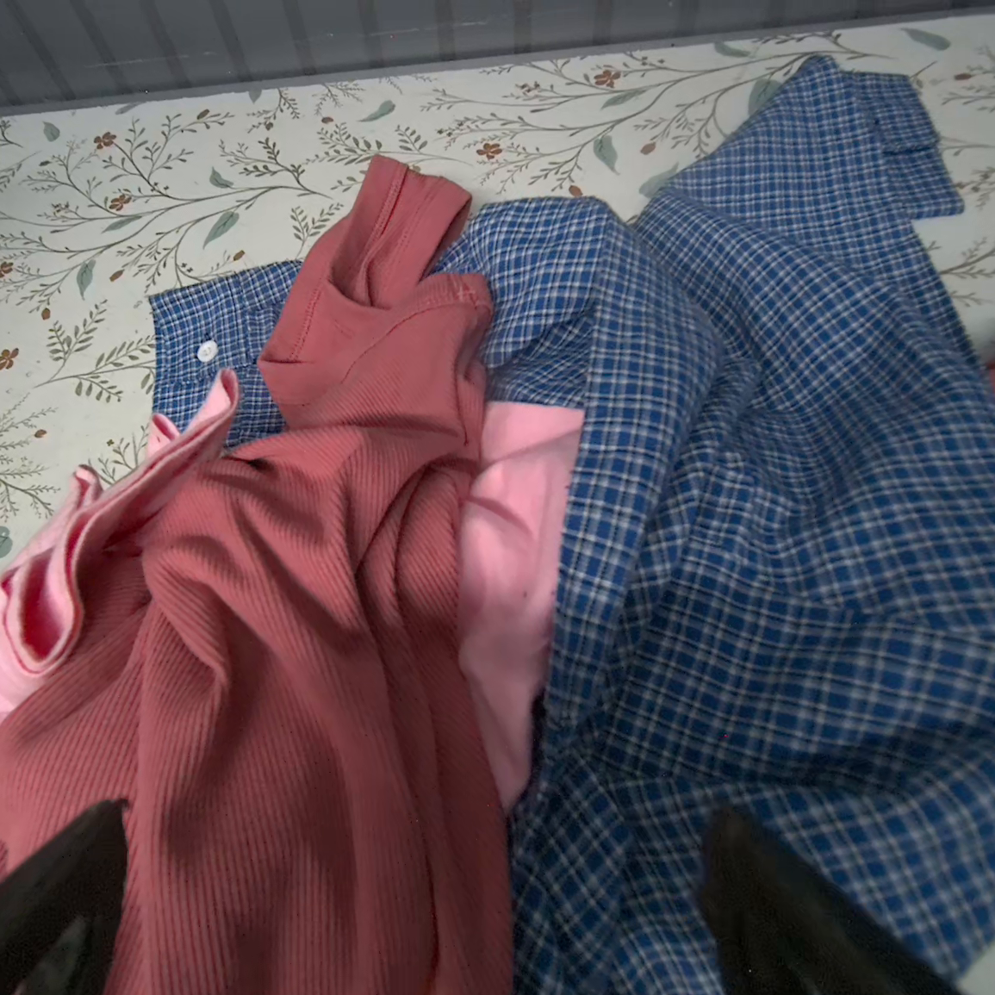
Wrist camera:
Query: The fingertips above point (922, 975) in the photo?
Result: Yes.
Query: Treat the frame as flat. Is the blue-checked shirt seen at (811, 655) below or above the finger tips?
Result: Above.
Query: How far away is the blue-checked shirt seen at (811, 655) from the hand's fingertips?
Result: Roughly 11.6 cm.
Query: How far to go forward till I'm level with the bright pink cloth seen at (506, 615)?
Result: Roughly 6.8 cm.
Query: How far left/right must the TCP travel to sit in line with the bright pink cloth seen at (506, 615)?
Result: Right: 2.7 cm.
